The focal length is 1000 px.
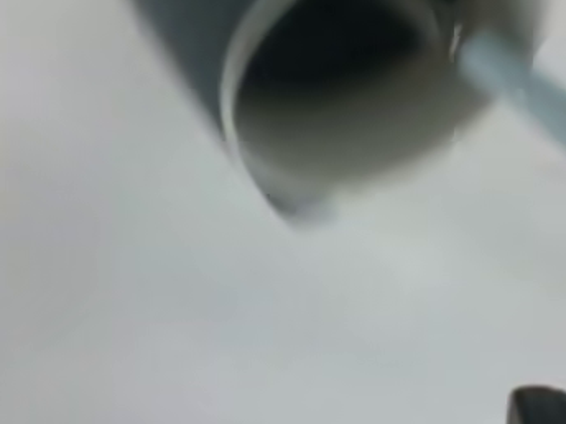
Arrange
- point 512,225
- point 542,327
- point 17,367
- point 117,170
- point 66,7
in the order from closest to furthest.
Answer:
1. point 66,7
2. point 117,170
3. point 17,367
4. point 512,225
5. point 542,327

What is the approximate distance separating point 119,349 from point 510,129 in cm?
20.4

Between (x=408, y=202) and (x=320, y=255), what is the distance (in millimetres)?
48

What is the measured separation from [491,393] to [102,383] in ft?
0.93

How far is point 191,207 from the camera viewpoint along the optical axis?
16.08 inches

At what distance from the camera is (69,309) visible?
1.395 ft

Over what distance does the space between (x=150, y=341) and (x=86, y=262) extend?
7.3 cm

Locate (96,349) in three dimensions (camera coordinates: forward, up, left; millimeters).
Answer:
(454, -61, 83)

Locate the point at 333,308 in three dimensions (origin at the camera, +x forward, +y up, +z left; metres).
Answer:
(0.505, -0.049, -0.025)

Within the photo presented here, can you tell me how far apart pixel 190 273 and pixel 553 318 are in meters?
0.26

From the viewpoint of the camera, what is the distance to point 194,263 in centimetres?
43.7

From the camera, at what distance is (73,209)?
38.1cm

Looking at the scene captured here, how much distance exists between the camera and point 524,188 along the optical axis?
490 mm

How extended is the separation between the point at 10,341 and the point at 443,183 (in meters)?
0.20

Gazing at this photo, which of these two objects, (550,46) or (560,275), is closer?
(550,46)

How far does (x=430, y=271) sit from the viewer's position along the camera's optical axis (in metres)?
0.51

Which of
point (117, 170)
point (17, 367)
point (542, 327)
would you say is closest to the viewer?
point (117, 170)

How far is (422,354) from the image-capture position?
1.876 feet

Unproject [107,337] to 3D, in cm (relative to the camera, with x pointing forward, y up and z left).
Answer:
(45.1, -5.6, 7.8)

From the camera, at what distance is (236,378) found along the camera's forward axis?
518 mm

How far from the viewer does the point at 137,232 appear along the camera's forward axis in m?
0.41

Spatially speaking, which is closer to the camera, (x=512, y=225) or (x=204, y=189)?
(x=204, y=189)
